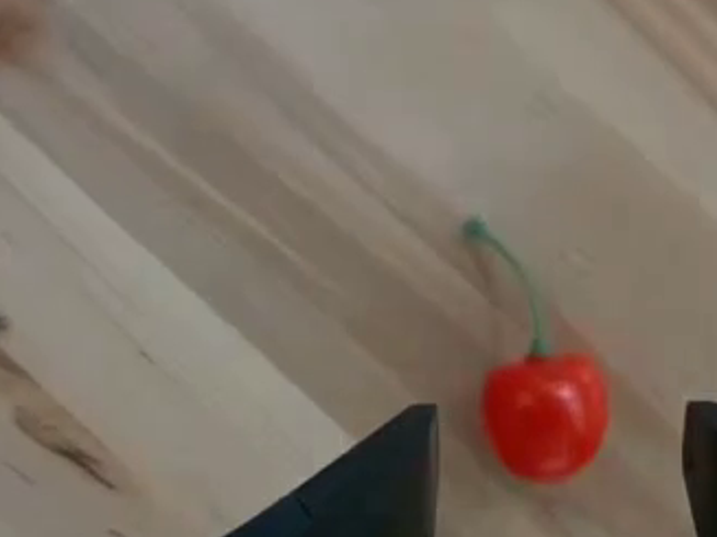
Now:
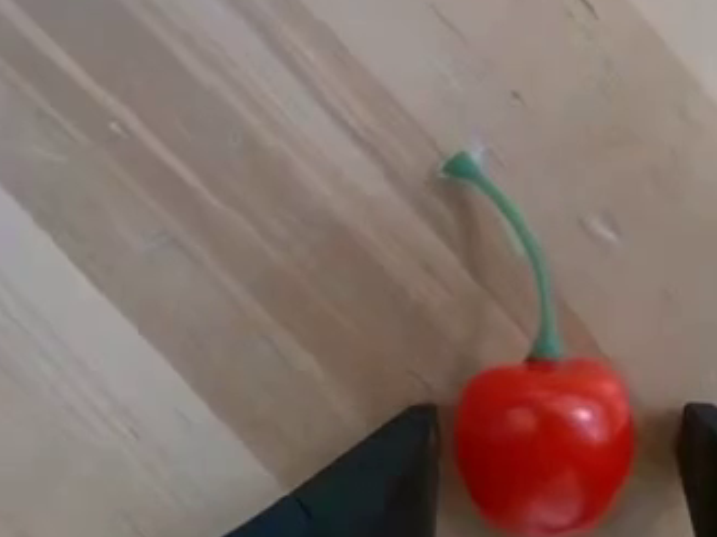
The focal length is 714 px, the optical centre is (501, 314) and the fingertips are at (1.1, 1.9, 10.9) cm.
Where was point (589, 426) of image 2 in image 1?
[573, 400]
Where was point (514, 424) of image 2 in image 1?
[520, 403]
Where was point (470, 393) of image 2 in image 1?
[489, 383]
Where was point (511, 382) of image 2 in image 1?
[516, 374]
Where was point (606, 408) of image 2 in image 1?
[584, 387]
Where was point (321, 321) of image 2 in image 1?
[391, 343]
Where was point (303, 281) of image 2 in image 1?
[375, 317]
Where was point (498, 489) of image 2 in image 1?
[515, 451]
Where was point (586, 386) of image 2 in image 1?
[569, 373]
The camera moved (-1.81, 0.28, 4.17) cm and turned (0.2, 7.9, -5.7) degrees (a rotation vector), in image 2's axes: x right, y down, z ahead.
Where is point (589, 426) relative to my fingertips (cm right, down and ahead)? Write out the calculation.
In image 1: (573, 400)
Lens distortion: small
Corrected for the turn = (573, 400) rotated by (-0.2, -7.9, 5.7) degrees = (465, 404)
Shift in x = 465 − 589 = -124 px
Pixels from centre = 465 − 501 = -36 px
Depth = (focal length × move right − pixels from centre × move ahead) ÷ shift = (714 × (-1.81) − (-36) × 4.17) ÷ (-124) = (-1292.34 − (-150.12)) ÷ (-124) = -1142.22 ÷ (-124) = 9.2 cm
Right of the camera = (x − centre x) × depth ÷ focal length = (589 − 501) × 9.2 ÷ 714 = 1.1 cm
Down from the camera = (y − centre y) × depth ÷ focal length = (426 − 314) × 9.2 ÷ 714 = 1.4 cm
Offset = (right, down, depth) − fingertips = (1.1, 1.4, 9.2) − (1.1, 1.9, 10.9) = (0.0, -0.5, -1.7) cm
Between the fingers? yes
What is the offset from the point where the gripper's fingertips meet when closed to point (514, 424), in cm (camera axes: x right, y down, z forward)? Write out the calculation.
In image 1: (520, 403)
Lens distortion: small
Corrected for the turn = (520, 403) rotated by (-0.2, -7.9, 5.7) degrees = (412, 403)
Shift in x = 412 − 514 = -102 px
Pixels from centre = 412 − 501 = -89 px
Depth = (focal length × move right − pixels from centre × move ahead) ÷ shift = (714 × (-1.81) − (-89) × 4.17) ÷ (-102) = (-1292.34 − (-371.13)) ÷ (-102) = -921.21 ÷ (-102) = 9.0 cm
Right of the camera = (x − centre x) × depth ÷ focal length = (514 − 501) × 9.0 ÷ 714 = 0.2 cm
Down from the camera = (y − centre y) × depth ÷ focal length = (424 − 314) × 9.0 ÷ 714 = 1.4 cm
Offset = (right, down, depth) − fingertips = (0.2, 1.4, 9.0) − (1.1, 1.9, 10.9) = (-0.9, -0.5, -1.9) cm
Between the fingers? maybe
